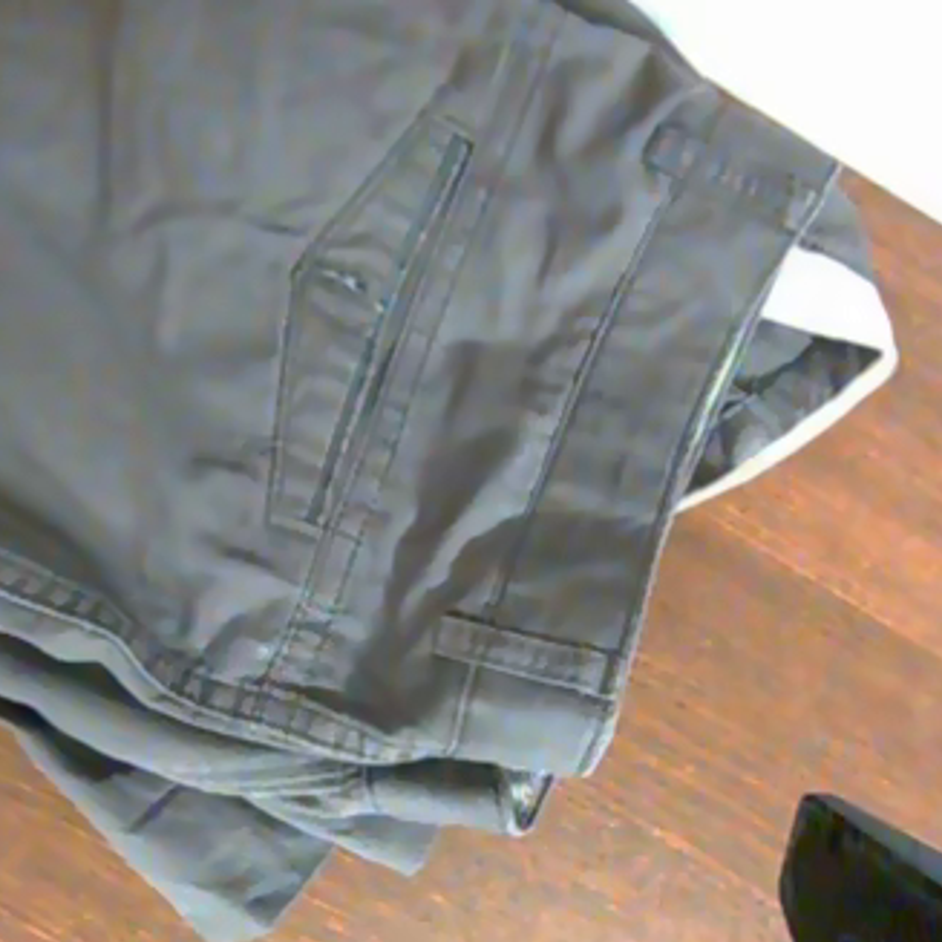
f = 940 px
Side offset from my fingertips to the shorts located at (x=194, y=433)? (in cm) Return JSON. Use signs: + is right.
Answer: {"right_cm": -4.0}
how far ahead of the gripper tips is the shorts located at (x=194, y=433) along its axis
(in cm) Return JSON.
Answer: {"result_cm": 16.8}
